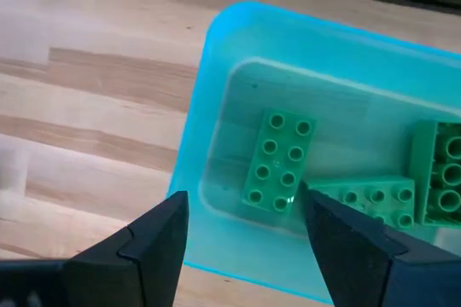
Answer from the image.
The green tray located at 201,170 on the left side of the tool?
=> Yes
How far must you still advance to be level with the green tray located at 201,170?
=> 8.7 cm.
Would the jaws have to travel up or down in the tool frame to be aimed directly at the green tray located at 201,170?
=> Down.
